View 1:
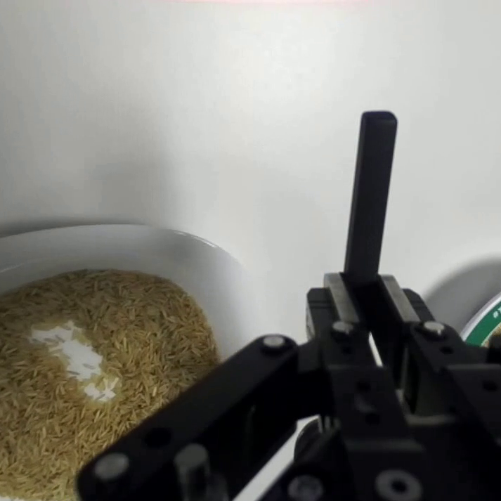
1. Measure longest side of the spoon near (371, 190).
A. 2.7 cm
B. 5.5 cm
B. 5.5 cm
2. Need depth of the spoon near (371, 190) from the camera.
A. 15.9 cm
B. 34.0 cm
A. 15.9 cm
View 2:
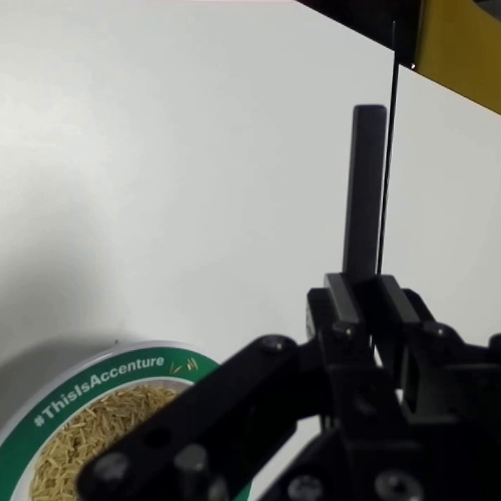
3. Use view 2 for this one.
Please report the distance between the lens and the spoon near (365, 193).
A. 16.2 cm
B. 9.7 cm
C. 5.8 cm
A. 16.2 cm
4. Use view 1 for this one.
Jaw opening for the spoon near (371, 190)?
1.1 cm
